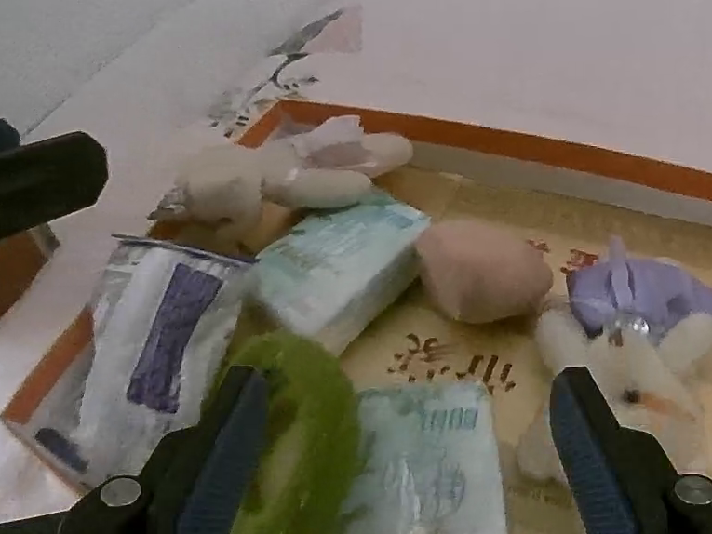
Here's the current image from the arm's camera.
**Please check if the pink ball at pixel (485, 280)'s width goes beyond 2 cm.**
yep

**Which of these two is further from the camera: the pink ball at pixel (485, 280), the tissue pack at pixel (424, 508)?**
I think the pink ball.

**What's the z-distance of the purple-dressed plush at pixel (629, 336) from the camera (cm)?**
The depth is 16.8 cm.

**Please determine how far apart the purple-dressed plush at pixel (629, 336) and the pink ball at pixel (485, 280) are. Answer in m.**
0.060 m

